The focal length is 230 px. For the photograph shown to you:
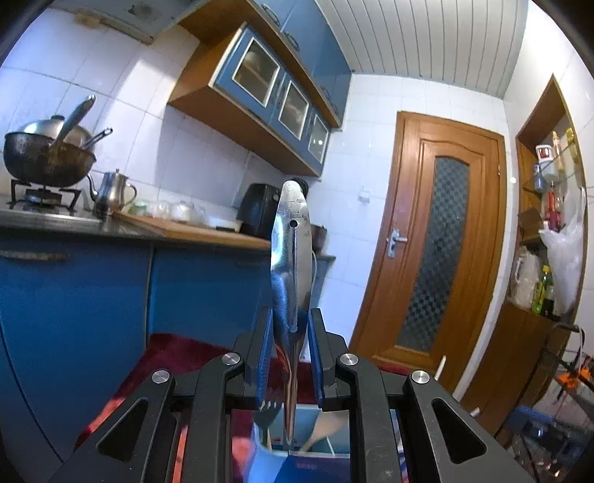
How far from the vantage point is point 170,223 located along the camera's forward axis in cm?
65.4

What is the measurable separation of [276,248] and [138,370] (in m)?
0.32

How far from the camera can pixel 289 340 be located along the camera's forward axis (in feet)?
0.37

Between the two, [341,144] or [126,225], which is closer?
[126,225]

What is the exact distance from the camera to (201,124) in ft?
3.24

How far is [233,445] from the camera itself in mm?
186

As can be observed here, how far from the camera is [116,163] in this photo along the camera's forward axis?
2.189 feet

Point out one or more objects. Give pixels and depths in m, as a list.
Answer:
- long shiny metal utensil (292, 252): 0.124 m
- light blue utensil holder (313, 448): 0.152 m

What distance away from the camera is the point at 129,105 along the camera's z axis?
0.63 meters

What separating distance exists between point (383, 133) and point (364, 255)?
886 millimetres

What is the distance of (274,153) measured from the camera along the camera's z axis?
4.351ft

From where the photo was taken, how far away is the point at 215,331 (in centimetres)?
67.2

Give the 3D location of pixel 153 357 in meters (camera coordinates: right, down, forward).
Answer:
(-0.242, 0.192, 0.301)

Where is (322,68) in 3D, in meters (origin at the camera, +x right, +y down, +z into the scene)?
(0.161, -1.071, 1.144)

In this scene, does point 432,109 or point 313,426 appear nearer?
point 313,426

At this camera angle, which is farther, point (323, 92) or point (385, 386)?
point (323, 92)

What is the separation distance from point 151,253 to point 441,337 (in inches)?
61.42

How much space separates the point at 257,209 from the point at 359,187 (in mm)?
757
